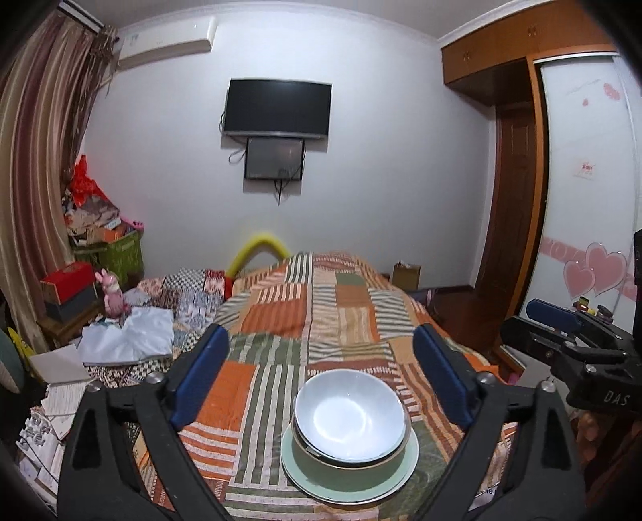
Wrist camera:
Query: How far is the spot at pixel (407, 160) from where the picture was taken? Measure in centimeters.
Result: ~180.0 cm.
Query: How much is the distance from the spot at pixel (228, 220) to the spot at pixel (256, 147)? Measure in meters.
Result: ~0.555 m.
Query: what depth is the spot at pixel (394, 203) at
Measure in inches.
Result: ~74.3 in.
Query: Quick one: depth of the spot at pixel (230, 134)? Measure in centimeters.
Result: ~143.3 cm.
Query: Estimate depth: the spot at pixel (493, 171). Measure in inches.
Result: ~76.2 in.
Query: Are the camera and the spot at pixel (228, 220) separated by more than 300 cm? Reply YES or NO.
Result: NO.
